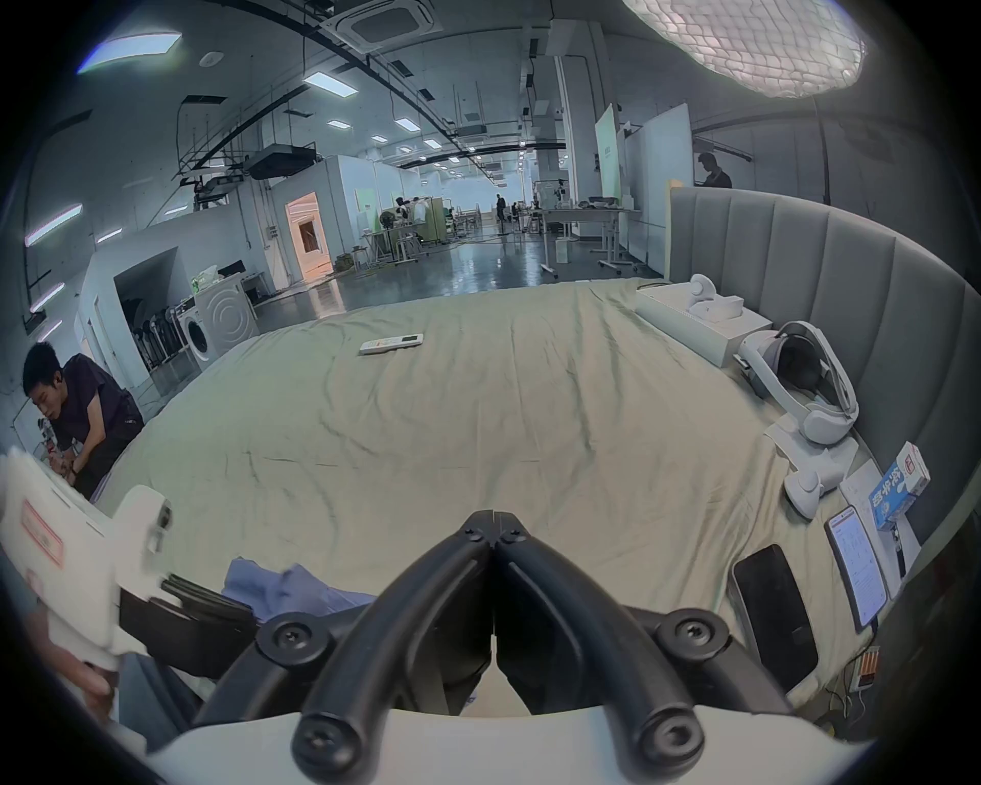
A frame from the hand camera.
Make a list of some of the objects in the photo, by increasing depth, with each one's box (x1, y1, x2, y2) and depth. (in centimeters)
1. white VR controller: [687, 273, 744, 323]; 47.5 cm
2. white box: [635, 282, 772, 367]; 55.2 cm
3. white remote control: [359, 333, 424, 355]; 66.3 cm

